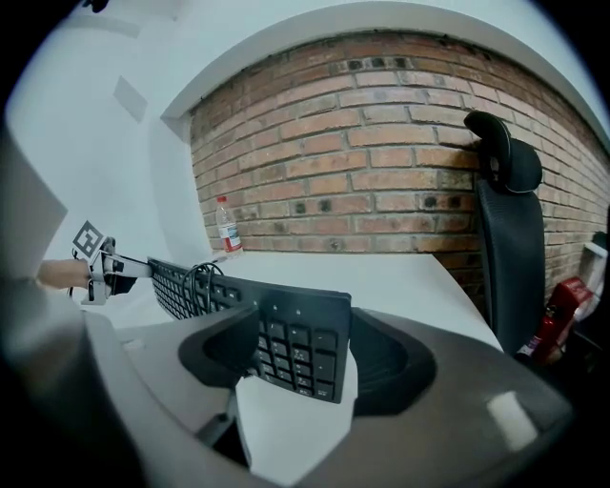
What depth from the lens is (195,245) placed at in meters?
0.582

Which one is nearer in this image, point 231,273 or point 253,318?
point 253,318

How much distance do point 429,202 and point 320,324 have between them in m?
0.414

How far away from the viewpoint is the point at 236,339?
65 mm

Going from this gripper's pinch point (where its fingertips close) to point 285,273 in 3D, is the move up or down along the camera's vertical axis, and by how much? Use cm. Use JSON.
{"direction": "down", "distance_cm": 3.4}

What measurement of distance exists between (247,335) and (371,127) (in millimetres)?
458

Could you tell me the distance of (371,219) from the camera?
14.57 inches

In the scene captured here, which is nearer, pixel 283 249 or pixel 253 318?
pixel 253 318

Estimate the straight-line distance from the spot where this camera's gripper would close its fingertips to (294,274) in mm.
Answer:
251

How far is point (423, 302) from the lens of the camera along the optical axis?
195 millimetres

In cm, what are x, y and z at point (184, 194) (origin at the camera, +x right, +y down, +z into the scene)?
(-53.5, -20.1, 52.1)

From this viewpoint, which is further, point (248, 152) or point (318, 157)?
point (248, 152)

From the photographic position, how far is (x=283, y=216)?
458mm

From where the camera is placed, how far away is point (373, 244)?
1.275 ft

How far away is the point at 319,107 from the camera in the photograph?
314 millimetres

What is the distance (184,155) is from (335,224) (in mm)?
731

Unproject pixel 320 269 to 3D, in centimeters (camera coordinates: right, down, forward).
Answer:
(4.3, 7.6, 36.5)

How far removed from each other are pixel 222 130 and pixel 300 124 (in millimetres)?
325

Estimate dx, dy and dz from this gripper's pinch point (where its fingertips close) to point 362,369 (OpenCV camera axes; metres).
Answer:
(0.042, 0.025, -0.041)

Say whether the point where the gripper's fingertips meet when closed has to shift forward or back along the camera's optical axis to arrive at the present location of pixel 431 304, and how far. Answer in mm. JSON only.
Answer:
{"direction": "forward", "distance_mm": 79}

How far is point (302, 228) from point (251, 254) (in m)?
0.227

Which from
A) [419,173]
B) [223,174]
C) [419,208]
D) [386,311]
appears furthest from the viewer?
[223,174]

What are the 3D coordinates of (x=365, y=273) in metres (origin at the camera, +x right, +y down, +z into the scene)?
(0.143, 0.078, 0.317)

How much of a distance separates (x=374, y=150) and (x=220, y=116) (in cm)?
57.0

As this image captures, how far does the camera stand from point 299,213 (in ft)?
1.425

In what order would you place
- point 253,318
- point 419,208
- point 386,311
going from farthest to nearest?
1. point 419,208
2. point 386,311
3. point 253,318

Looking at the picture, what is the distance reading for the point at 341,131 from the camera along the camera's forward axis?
12.65 inches
